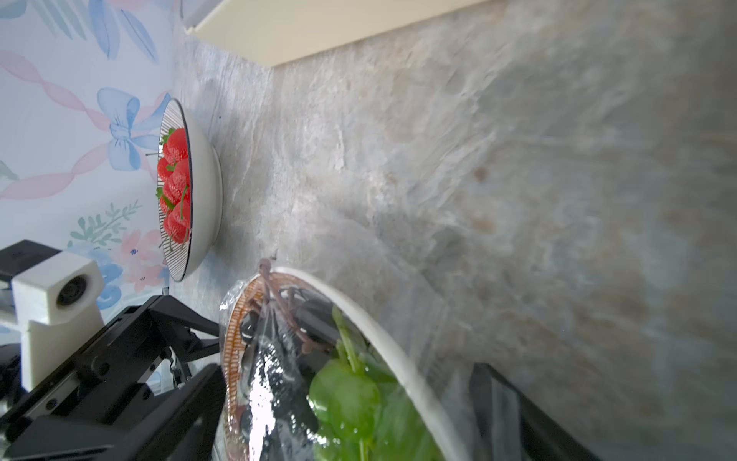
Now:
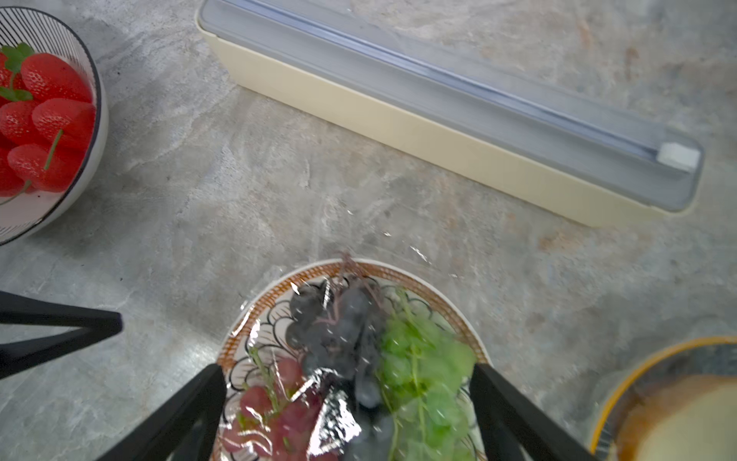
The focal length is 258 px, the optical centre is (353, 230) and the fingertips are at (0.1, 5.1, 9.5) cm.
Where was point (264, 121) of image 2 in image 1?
[294, 96]
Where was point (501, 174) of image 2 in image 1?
out of view
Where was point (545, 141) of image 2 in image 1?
out of view
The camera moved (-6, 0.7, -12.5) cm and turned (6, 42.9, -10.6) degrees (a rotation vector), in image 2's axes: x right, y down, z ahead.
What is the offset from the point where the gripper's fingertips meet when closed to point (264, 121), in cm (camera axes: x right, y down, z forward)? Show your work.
In image 1: (294, 96)
Lens distortion: small
Corrected for the turn = (294, 96) rotated by (-6, -42.9, 10.6) degrees = (47, 24)
Parallax in x = 47 - 264 = -217 px
Pixels from centre = 47 - 353 = -306 px
Depth = (focal length * move right - pixels from centre * move ahead) / parallax = (258 * (-6) - (-306) * (-12.5)) / (-217) = (-1548 - 3825) / (-217) = -5373 / (-217) = 24.8 cm
Right of the camera ~ -8.5 cm
Down from the camera ~ -9.7 cm
Offset = (right, down, depth) - fingertips = (-8.5, -9.7, 24.8) - (0.1, 5.1, 9.5) = (-8.6, -14.8, 15.3) cm
Would the fingertips close on that exact spot? no
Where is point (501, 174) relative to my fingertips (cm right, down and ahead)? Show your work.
In image 1: out of view, so can't triangulate
Estimated depth ~ 20.0 cm
Right of the camera ~ 11.6 cm
Down from the camera ~ -4.1 cm
Offset = (right, down, depth) - fingertips = (11.6, -4.1, 20.0) - (0.1, 5.1, 9.5) = (11.5, -9.2, 10.5) cm
Would the fingertips close on that exact spot? no
